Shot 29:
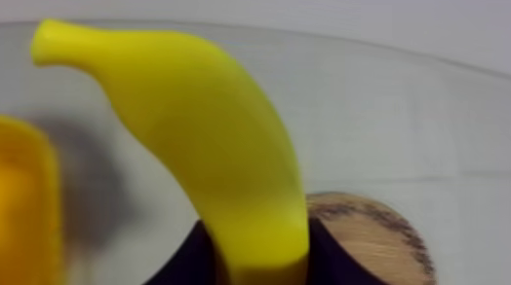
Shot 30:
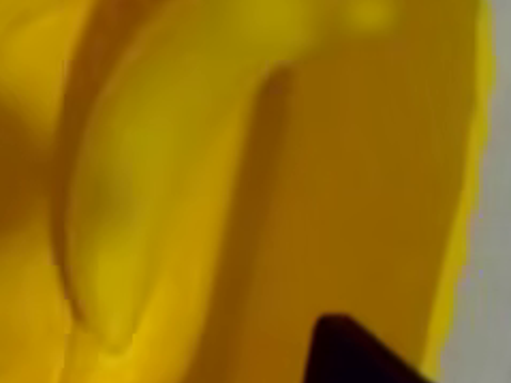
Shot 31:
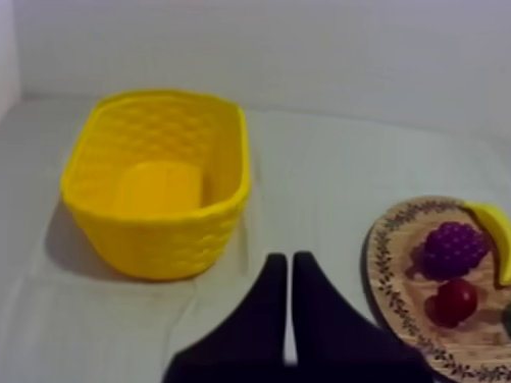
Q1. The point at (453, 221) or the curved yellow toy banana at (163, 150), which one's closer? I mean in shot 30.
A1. The point at (453, 221).

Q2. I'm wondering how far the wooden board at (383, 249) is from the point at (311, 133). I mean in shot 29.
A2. Around 18.6 centimeters.

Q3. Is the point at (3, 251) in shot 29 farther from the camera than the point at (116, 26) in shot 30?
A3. Yes.

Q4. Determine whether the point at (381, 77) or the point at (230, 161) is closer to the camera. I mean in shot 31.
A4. The point at (230, 161).

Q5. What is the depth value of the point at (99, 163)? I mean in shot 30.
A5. Around 29.4 centimeters.

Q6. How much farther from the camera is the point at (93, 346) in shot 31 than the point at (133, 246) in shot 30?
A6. 5.2 centimeters.

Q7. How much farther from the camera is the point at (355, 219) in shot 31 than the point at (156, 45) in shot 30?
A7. 24.6 centimeters.

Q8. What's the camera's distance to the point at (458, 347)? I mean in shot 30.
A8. Around 34.1 centimeters.

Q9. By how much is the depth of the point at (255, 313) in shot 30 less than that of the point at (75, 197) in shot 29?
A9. 11.1 centimeters.

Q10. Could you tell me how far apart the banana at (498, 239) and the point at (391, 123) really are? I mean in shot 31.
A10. Around 34.4 centimeters.

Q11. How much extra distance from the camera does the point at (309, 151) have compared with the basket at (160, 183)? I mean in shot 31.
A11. Around 11.7 centimeters.

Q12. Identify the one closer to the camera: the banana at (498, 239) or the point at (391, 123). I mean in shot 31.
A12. The banana at (498, 239).

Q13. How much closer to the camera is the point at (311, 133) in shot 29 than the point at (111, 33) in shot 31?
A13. 13.1 centimeters.

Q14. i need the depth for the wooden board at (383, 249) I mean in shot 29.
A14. Around 47.6 centimeters.

